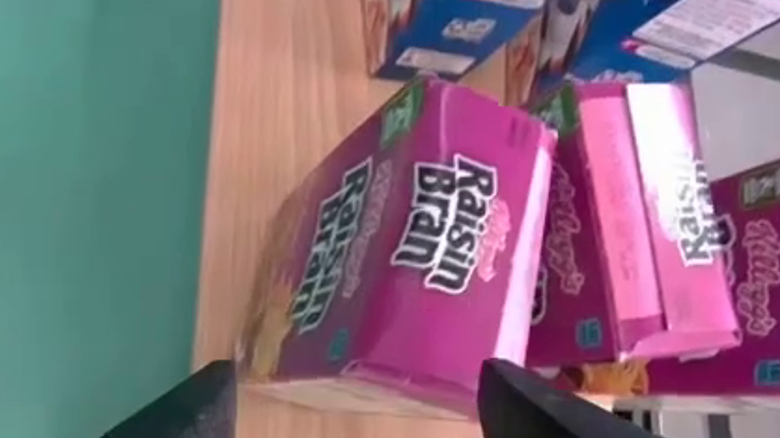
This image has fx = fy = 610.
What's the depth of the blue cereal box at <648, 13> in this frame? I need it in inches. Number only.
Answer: 8.5
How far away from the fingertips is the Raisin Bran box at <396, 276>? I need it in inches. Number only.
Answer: 0.9
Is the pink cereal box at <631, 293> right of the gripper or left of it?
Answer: right
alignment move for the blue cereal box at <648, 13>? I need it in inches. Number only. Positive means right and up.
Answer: (+4.3, +2.8)
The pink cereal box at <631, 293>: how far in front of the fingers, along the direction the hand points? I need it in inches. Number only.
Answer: 1.5
